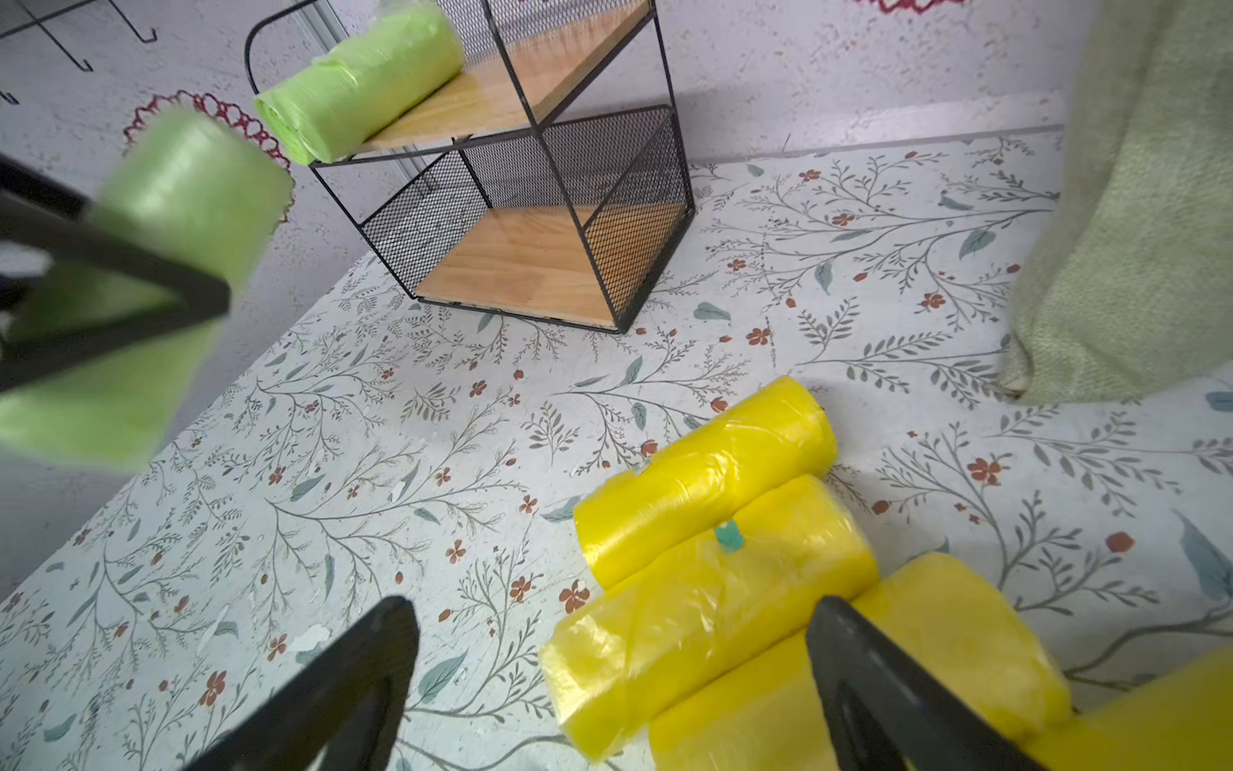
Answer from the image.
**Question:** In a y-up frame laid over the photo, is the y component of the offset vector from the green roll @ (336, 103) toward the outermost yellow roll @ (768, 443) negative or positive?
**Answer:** Negative

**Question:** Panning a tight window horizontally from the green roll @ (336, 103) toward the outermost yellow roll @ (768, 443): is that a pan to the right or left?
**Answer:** Right

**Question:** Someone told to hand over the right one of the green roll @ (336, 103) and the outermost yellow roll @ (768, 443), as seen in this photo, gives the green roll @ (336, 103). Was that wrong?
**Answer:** Yes

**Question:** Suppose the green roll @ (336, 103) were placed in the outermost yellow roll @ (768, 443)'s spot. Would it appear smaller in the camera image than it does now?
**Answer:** No

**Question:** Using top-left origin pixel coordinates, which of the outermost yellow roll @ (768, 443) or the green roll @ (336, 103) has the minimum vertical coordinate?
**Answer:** The green roll

